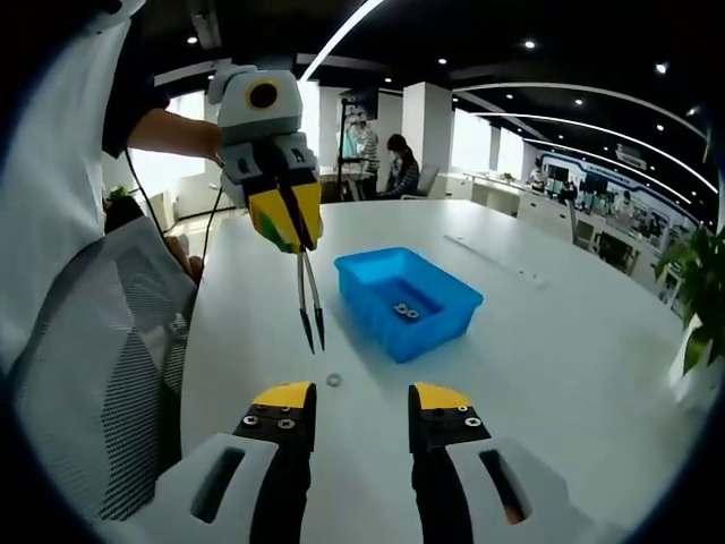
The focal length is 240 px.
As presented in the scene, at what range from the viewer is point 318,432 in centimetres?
16.0

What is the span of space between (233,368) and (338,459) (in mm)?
139

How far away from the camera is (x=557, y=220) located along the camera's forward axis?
5.792 ft

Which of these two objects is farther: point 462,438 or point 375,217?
point 375,217

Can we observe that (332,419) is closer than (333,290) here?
Yes

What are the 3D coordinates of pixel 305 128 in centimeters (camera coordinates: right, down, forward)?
(-103.9, -264.1, 356.2)

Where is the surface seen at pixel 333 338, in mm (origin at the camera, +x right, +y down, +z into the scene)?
(-34, 68, 262)

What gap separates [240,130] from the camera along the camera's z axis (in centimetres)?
15.4

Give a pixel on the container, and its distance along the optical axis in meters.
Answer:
[435,323], 0.219 meters

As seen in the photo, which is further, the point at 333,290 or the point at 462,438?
the point at 333,290

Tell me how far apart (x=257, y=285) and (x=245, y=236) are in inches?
10.58

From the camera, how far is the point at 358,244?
522mm

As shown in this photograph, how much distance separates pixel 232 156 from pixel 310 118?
14.558 feet

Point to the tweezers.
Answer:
(320, 323)

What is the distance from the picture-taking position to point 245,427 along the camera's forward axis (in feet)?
0.21

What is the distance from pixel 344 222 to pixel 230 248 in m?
0.32

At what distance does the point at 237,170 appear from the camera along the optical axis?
0.484ft

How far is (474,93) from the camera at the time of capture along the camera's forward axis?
3.39 meters

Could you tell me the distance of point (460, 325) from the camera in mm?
251

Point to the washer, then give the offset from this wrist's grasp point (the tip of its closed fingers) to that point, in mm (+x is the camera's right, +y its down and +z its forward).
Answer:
(332, 380), offset (-34, 35, 85)
